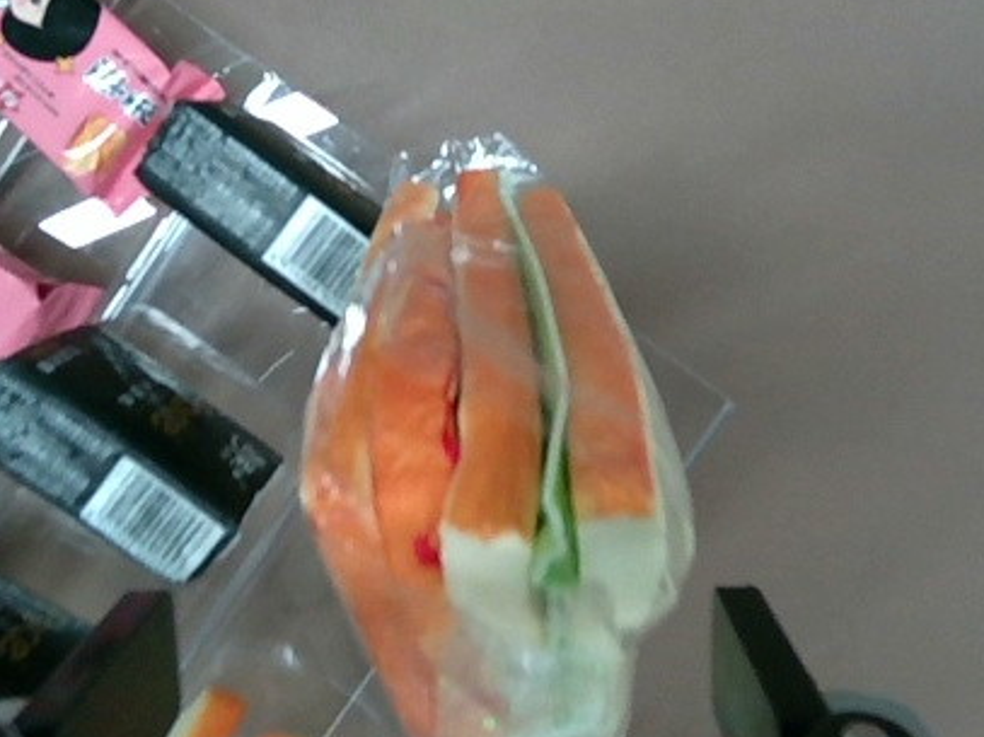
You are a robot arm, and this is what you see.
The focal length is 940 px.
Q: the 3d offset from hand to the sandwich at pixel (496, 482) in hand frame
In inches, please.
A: Move 0.3 inches right, 1.0 inches up and 0.6 inches back.
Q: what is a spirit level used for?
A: it's used to check whether a surface is level or plumb.
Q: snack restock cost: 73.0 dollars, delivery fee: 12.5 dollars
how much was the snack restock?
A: 73.0 dollars
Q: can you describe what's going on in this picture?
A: a plastic-wrapped sandwich is in the middle of the view, above a plain brownish-grey surface. on the left there are dark packages with barcodes and some pink wrappers in a clear plastic holder. dark gripper fingers show at the bottom corners.
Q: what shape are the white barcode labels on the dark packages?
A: they're roughly rectangular.
